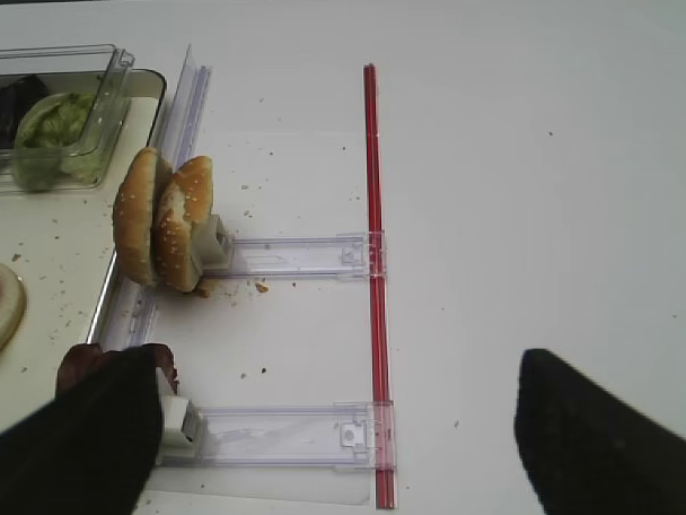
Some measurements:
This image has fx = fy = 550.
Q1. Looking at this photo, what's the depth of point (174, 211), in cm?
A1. 33.6 cm

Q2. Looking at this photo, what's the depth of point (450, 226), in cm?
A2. 42.2 cm

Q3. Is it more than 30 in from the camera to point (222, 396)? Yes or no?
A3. no

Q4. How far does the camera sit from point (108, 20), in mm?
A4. 600 mm

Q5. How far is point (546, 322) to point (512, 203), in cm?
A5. 10.4 cm

